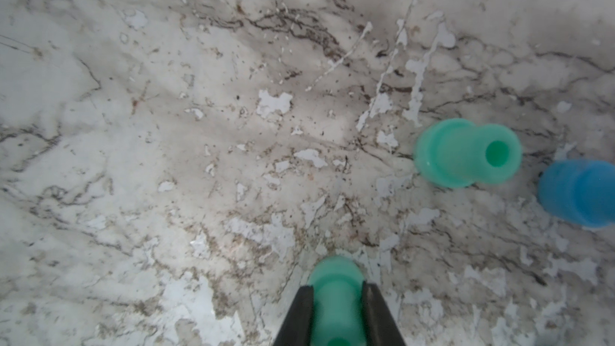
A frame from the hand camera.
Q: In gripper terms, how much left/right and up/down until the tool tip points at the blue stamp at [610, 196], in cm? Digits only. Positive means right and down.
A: (10.2, -3.5)
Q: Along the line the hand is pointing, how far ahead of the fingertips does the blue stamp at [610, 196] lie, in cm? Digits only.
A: 1.5
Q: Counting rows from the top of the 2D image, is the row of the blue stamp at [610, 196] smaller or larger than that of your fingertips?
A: smaller
